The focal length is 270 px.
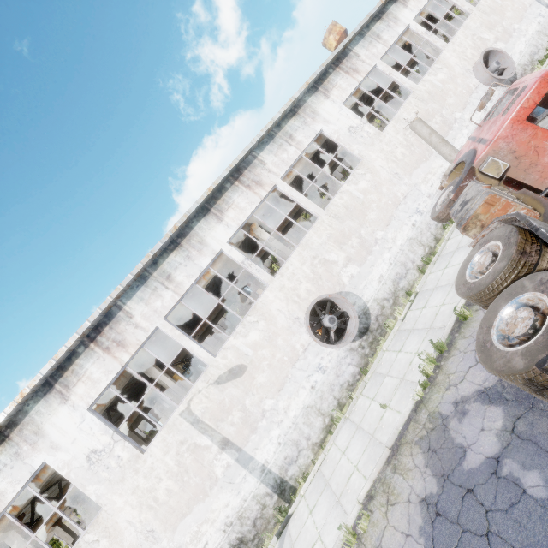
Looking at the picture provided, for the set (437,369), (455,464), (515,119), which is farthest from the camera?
(437,369)

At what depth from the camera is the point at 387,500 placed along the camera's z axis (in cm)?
644

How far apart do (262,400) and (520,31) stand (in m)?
26.9

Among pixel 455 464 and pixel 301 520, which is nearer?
pixel 455 464

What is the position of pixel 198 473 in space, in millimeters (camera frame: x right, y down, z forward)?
(-2759, 7280, 9977)

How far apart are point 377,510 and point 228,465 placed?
18.7 feet

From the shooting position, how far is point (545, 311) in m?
2.96

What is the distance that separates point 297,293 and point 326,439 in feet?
19.2

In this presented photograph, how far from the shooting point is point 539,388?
267 cm

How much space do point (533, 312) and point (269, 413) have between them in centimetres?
977

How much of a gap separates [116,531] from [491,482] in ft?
37.5

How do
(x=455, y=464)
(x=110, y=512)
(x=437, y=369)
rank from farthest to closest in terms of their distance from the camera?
(x=110, y=512) > (x=437, y=369) > (x=455, y=464)

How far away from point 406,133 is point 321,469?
52.9ft

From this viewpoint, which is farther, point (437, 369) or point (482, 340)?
point (437, 369)

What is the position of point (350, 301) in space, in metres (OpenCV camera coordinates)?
(3.39, 1.23, 12.12)

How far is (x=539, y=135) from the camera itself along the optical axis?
6.01 meters

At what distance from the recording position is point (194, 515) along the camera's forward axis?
31.8ft

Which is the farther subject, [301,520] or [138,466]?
[138,466]

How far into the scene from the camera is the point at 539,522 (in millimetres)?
3947

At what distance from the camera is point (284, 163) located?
1330 cm

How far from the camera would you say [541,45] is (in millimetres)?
17391

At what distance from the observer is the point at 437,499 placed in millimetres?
5438

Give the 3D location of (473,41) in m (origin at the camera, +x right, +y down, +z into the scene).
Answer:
(12.17, -14.21, 16.75)
